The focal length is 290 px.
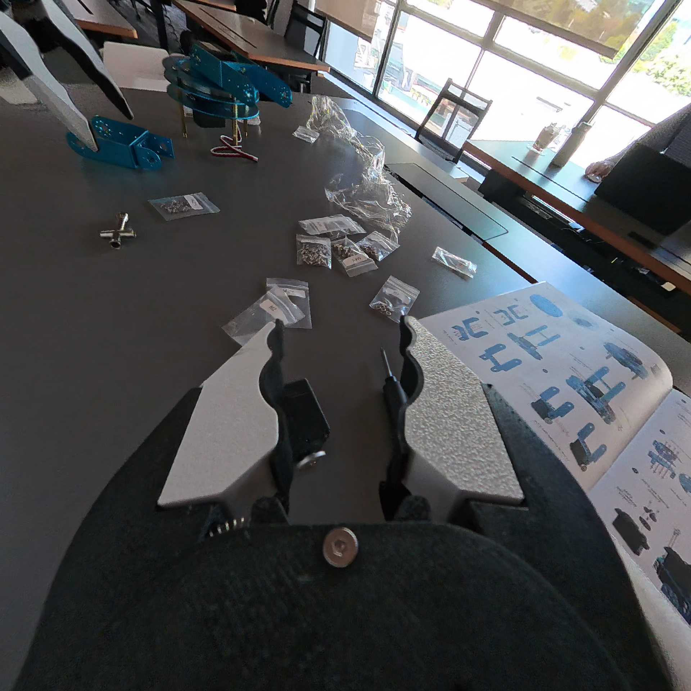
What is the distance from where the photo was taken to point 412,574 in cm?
4.7

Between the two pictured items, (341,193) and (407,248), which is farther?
(341,193)

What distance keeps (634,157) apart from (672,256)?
1.225ft

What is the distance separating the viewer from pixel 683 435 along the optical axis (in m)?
0.312

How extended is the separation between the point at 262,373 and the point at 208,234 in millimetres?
274

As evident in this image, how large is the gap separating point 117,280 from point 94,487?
166 mm

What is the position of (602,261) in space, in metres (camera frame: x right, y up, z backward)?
(0.931, 0.305, -1.051)

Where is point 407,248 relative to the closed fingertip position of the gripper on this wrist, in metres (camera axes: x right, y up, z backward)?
(0.088, 0.122, -0.249)

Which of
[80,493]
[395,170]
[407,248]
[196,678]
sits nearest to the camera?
[196,678]

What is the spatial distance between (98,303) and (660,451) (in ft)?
1.738

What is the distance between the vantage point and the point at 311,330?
26.8 cm

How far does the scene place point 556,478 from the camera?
0.214ft

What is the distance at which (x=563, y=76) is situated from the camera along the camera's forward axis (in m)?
2.516

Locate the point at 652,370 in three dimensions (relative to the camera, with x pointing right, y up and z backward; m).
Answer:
(0.369, -0.030, -0.349)

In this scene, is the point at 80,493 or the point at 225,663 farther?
the point at 80,493

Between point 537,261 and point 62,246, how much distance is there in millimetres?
620

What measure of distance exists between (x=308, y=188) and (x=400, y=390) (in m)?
0.346

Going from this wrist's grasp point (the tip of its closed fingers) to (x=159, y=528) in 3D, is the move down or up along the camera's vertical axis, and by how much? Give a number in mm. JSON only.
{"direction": "down", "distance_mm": 49}

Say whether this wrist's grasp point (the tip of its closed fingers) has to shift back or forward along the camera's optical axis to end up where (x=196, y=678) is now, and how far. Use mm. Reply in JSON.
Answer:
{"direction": "back", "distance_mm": 116}

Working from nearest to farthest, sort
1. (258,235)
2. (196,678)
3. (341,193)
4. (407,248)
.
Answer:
(196,678)
(258,235)
(407,248)
(341,193)

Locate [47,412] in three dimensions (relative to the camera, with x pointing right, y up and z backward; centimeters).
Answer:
(-17.9, -4.1, -17.4)

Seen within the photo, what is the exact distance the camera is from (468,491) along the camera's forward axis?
62 millimetres

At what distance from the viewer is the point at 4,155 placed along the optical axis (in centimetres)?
29.9

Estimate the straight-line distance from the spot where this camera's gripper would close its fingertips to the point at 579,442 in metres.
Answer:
0.254

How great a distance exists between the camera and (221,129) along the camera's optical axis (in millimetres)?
466

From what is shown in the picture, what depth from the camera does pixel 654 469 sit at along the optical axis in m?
0.272

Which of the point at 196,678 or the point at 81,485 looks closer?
the point at 196,678
